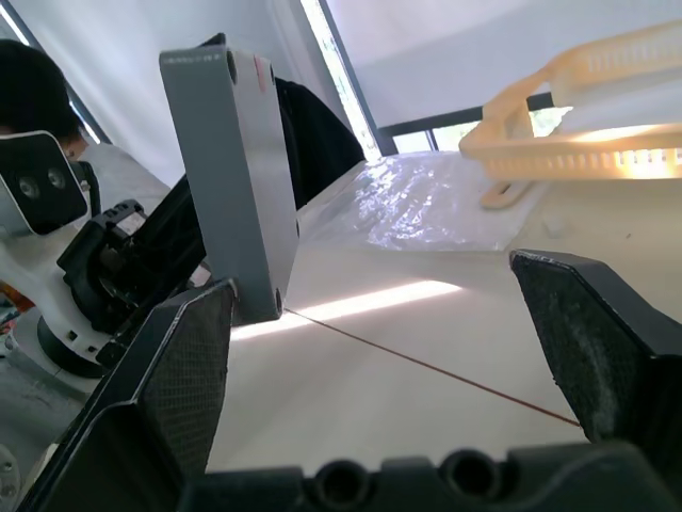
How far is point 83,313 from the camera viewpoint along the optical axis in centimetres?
16.7

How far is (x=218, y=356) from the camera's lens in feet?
0.29

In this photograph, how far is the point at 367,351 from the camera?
377 mm

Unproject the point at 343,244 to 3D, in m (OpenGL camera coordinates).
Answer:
(-0.001, 0.017, -0.558)

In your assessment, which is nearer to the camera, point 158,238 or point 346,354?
point 158,238

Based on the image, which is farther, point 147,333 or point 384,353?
point 384,353

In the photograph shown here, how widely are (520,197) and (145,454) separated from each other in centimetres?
45.9

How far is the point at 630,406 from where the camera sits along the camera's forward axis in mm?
63

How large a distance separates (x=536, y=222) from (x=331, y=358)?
24.1 centimetres

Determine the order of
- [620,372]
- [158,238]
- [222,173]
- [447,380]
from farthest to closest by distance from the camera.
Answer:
[447,380], [158,238], [222,173], [620,372]

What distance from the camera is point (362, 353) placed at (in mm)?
377

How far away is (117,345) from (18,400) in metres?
0.07

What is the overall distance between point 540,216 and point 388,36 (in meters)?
0.67

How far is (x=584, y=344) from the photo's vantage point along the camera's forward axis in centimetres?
7.3

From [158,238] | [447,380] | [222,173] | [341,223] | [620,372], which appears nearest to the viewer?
[620,372]

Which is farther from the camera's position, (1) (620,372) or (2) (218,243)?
(2) (218,243)

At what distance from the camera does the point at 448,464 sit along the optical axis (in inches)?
2.17

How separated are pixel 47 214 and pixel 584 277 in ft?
0.61

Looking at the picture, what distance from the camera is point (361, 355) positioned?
0.38 m

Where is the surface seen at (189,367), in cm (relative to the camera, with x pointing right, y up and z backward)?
(-2.8, -1.9, -7.4)

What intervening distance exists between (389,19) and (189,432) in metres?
0.98

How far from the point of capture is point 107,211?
0.564 feet

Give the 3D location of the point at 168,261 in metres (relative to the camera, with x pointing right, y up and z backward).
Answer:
(-0.073, -0.002, -0.172)
